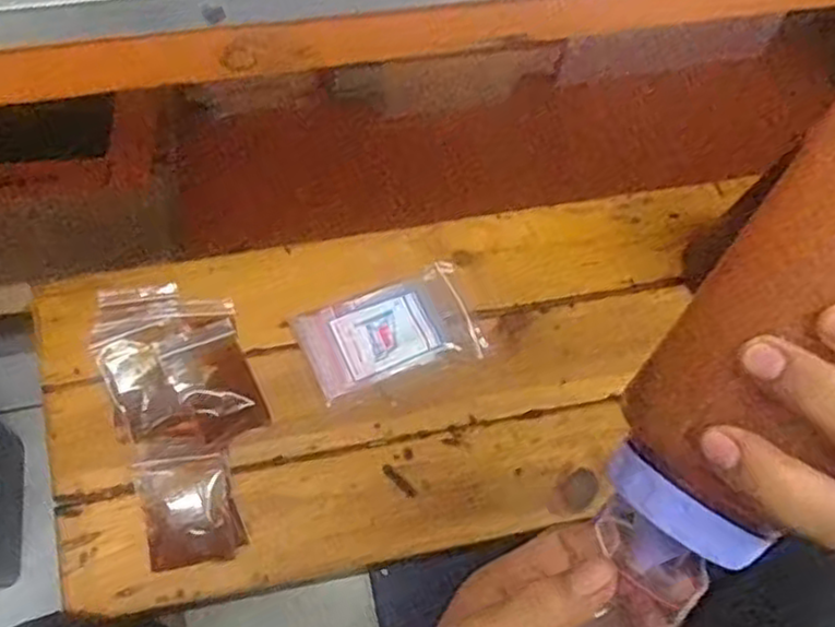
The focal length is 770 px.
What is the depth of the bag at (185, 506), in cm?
61.2
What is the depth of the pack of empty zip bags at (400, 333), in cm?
67.0
